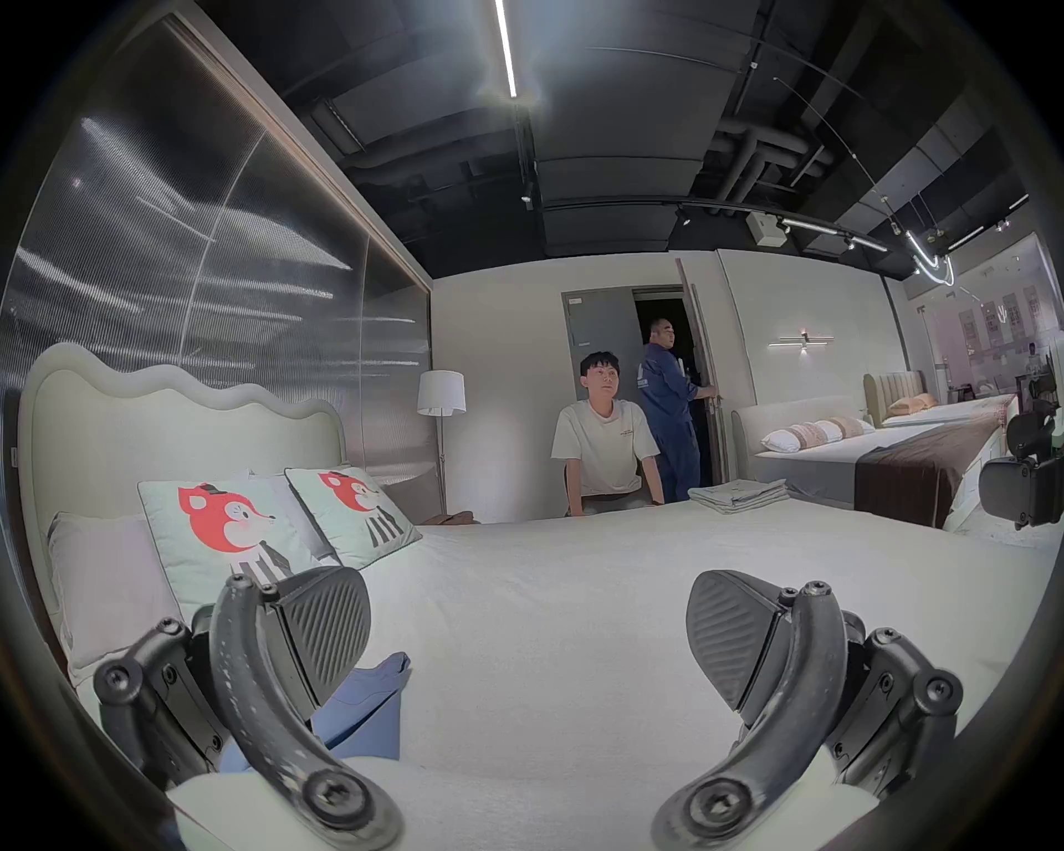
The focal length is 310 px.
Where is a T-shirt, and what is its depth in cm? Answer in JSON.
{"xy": [607, 444], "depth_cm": 146.1}
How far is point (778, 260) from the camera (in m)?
2.75
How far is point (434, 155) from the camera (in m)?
2.09
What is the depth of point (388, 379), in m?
2.16
